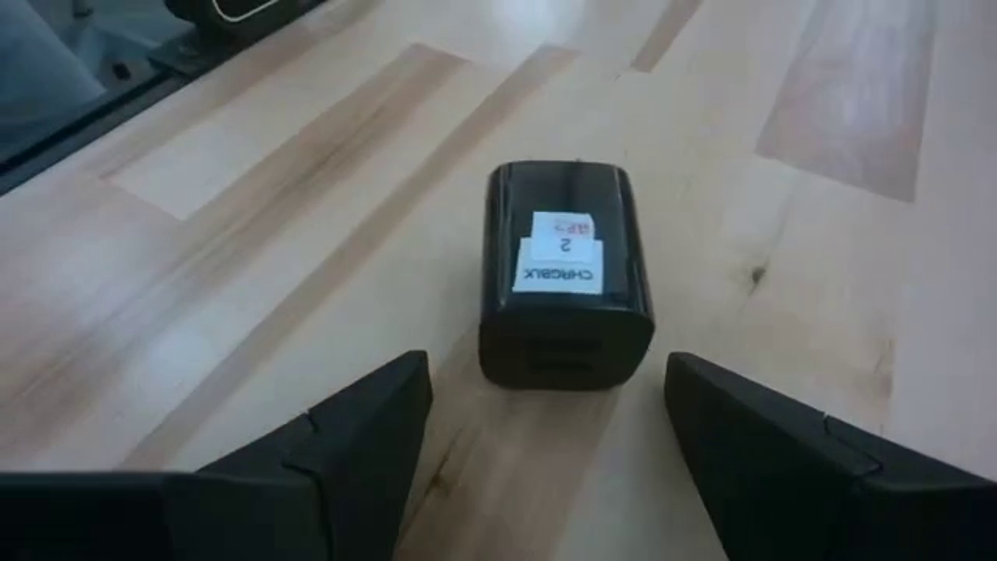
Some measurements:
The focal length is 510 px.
jaw tip to the small black charger block at (566, 329) distance (cm): 2
